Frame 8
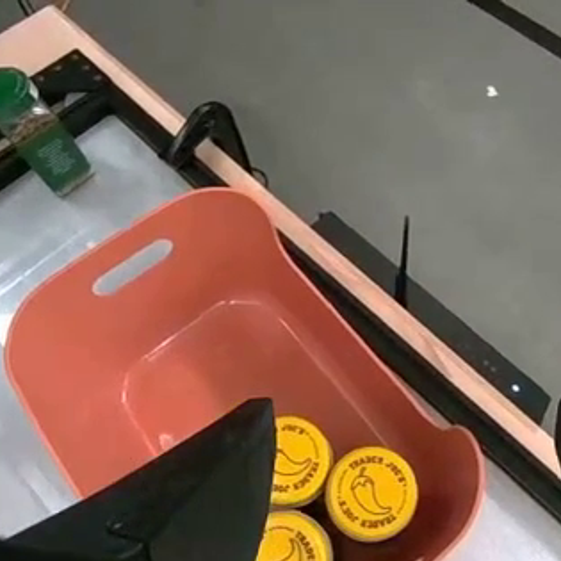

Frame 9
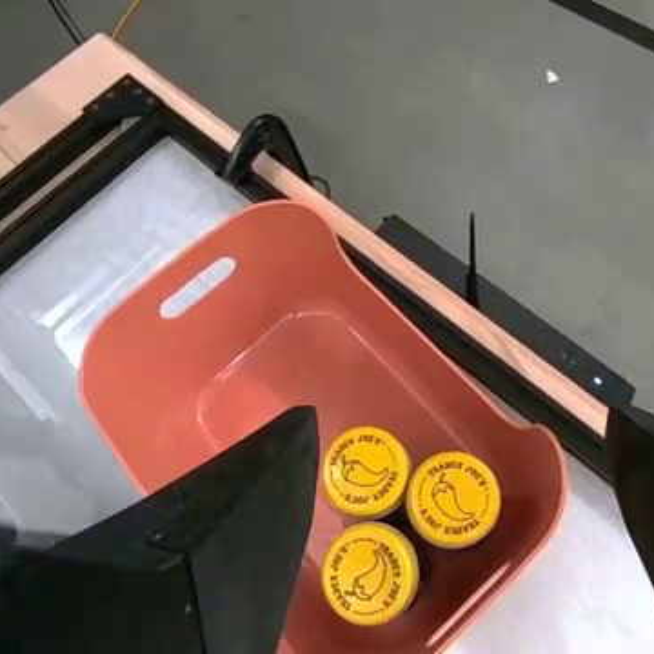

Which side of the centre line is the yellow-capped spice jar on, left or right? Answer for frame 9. Right.
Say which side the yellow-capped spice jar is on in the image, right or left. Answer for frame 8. Right.
